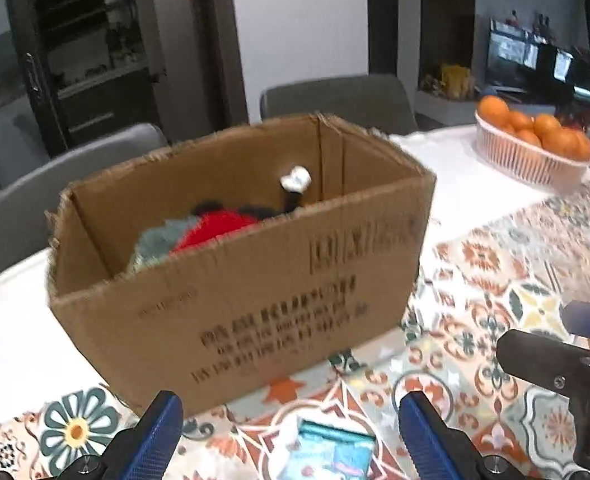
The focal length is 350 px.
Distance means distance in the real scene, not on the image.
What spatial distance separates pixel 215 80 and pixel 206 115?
0.206m

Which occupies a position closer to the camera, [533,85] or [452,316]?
[452,316]

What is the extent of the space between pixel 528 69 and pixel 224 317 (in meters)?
4.067

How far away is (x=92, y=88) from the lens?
2416 mm

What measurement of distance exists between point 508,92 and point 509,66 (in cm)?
30.5

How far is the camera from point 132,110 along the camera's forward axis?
8.819 feet

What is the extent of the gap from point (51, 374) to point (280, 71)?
1.316m

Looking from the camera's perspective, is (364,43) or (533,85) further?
(533,85)

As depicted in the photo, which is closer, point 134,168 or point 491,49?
point 134,168

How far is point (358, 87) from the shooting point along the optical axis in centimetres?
67.1

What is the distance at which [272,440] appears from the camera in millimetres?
215

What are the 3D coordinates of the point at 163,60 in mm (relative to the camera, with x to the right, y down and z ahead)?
(-540, -786, 1248)

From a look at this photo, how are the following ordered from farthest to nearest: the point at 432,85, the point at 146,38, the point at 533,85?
the point at 533,85, the point at 432,85, the point at 146,38

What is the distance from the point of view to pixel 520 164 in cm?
50.2

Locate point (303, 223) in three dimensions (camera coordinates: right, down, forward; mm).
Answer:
(4, -8, 171)

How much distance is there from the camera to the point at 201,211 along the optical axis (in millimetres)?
291

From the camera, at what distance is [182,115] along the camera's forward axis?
1.416 m

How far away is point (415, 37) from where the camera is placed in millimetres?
2307

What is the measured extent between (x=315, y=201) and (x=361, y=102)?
42.5 cm

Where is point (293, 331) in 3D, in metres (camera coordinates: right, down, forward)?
(-0.001, 0.060, 0.220)

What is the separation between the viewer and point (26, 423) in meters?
0.216

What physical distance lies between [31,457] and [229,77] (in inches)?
51.10

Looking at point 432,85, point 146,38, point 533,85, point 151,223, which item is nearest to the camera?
point 151,223
